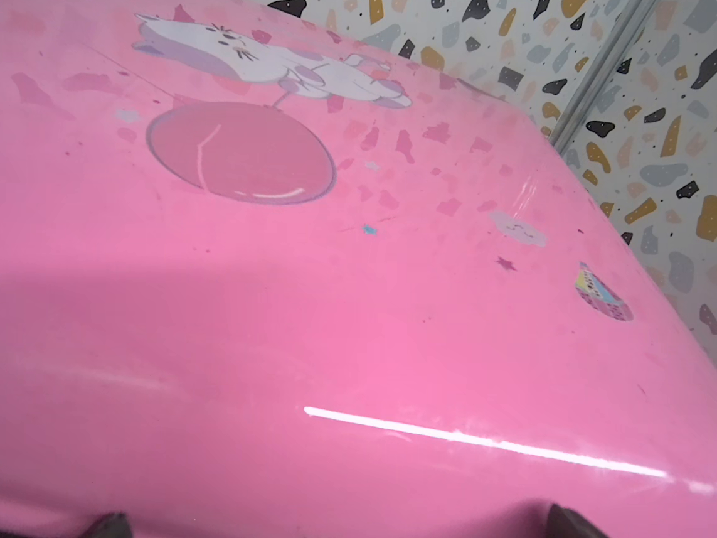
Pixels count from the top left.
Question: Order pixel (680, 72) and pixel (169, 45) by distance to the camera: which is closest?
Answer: Pixel (169, 45)

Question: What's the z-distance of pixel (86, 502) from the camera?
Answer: 8.7cm

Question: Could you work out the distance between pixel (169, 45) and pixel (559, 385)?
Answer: 21.4cm

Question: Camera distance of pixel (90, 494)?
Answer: 8.7cm

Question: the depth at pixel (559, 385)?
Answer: 11.9cm

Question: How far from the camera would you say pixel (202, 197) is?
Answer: 12.6cm

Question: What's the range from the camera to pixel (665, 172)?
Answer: 69.7cm

